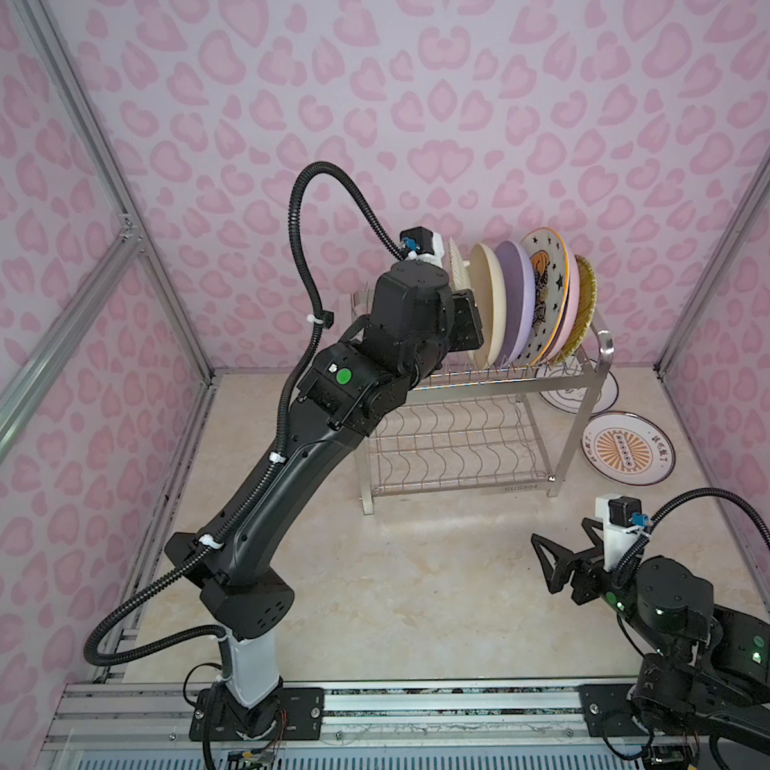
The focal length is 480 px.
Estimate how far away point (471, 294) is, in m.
0.542
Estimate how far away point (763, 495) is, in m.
0.936
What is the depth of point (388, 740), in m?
0.728
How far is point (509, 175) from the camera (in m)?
0.904
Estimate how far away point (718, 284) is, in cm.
104.3
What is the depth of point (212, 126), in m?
0.835
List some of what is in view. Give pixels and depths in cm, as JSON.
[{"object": "pink bear plate", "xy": [573, 308], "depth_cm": 67.7}, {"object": "white star cartoon plate", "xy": [547, 245], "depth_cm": 72.9}, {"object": "yellow woven plate", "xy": [591, 282], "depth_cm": 70.1}, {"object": "aluminium base rail", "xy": [393, 724], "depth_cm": 74.2}]
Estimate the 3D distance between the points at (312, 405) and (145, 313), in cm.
76.0
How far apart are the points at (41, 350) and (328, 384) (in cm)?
54.6
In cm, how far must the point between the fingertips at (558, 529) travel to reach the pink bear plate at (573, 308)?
32.0
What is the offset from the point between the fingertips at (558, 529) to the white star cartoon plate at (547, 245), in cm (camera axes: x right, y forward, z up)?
-0.9, 2.5, 42.5
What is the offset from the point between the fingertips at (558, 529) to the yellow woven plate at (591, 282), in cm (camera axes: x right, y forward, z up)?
4.8, -0.3, 36.1
